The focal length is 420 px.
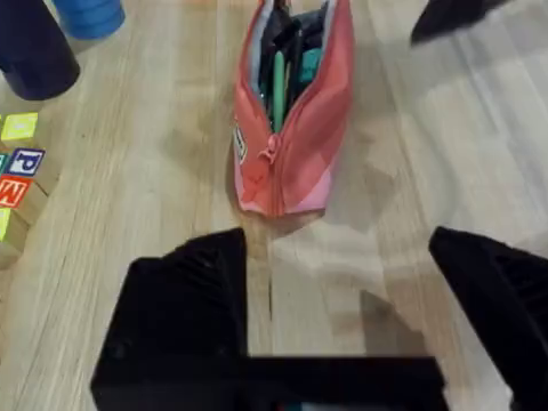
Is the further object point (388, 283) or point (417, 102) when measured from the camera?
point (417, 102)

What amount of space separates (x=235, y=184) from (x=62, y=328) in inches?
7.08

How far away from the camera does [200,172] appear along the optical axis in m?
0.38

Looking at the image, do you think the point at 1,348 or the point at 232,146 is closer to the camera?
the point at 1,348

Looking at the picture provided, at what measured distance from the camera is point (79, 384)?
28.8 cm

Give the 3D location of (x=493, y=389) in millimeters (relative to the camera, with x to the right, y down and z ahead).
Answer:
(150, 127, 295)

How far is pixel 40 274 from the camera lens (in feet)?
1.08

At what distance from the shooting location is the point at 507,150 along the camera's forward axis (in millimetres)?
404

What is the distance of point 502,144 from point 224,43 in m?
0.31

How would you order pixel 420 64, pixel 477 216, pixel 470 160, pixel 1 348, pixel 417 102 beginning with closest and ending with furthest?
pixel 1 348, pixel 477 216, pixel 470 160, pixel 417 102, pixel 420 64

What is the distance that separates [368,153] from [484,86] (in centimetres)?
15.5

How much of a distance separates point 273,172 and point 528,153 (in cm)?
25.5

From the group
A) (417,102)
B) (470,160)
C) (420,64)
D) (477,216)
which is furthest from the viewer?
(420,64)

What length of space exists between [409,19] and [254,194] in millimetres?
320

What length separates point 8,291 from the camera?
0.32 metres

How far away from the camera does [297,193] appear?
0.33 meters

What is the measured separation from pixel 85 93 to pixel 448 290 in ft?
1.31

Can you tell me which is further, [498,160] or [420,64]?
[420,64]

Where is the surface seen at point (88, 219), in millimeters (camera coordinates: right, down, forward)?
(-164, 13, 356)

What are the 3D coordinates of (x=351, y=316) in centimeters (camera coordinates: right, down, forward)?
(5.8, 8.4, 31.8)

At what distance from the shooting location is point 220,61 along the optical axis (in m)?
0.46

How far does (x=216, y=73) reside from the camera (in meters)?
0.45

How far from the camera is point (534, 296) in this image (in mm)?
159
